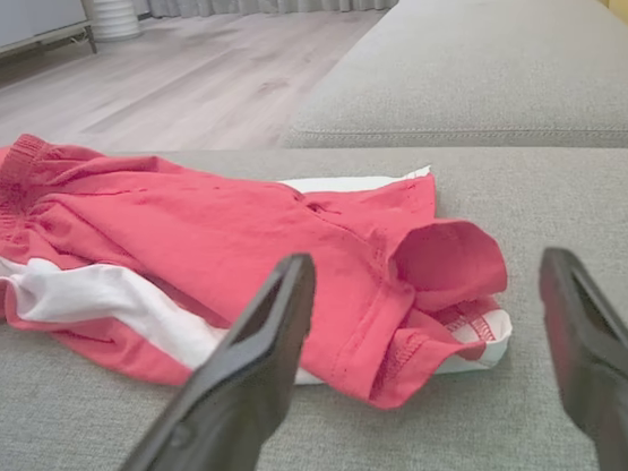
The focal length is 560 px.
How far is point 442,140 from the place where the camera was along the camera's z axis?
615 millimetres

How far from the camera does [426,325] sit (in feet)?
0.749

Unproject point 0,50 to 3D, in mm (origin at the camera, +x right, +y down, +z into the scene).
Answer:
(-1294, -777, 2563)

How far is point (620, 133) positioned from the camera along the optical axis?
55.6cm

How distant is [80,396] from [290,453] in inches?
3.91

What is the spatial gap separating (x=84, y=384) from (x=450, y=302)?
16.2 centimetres

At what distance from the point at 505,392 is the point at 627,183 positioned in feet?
0.706

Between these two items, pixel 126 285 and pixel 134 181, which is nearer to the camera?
pixel 126 285

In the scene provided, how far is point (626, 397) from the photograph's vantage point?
0.222 feet

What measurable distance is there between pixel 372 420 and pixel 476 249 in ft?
0.266

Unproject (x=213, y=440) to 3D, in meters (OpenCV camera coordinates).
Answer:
(-0.012, 0.025, 0.072)

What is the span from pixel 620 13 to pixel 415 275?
1.317m

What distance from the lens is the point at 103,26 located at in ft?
10.729

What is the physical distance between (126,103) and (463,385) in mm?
2160

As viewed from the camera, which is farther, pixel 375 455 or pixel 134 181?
pixel 134 181

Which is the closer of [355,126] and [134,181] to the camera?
[134,181]

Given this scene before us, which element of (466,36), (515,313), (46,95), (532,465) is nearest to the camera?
(532,465)

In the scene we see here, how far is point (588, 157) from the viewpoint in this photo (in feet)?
1.336

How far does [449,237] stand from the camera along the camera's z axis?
22.8cm

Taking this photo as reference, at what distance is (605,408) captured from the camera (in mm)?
72

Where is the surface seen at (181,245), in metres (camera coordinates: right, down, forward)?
(-0.065, 0.005, 0.297)

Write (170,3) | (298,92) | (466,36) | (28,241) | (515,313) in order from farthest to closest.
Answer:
(170,3) → (298,92) → (466,36) → (28,241) → (515,313)

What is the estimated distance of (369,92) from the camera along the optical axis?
2.281 feet
